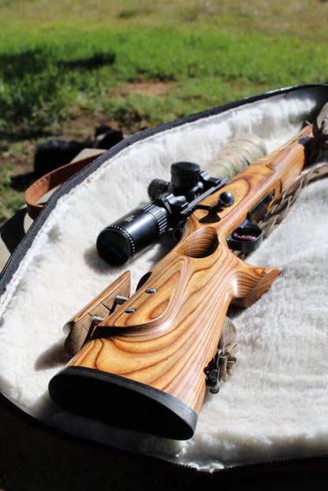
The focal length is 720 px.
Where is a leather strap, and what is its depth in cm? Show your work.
Location: (57, 179)
Endpoints: (26, 204), (98, 149)
Apparent size = √((98 − 26)² + (204 − 149)²) = 91 px
Physical size ≈ 13.8 cm
Depth = focal length × physical size / apparent size = 720 × 13.8 / 91 = 109.2 cm
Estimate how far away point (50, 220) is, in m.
0.900
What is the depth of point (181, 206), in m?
0.924
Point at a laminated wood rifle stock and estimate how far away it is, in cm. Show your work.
Location: (181, 311)
Endpoints: (103, 419), (309, 124)
Apparent size = √((309 − 103)² + (419 − 124)²) = 360 px
Physical size ≈ 34.9 cm
Depth = focal length × physical size / apparent size = 720 × 34.9 / 360 = 69.8 cm
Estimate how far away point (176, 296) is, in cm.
72.4
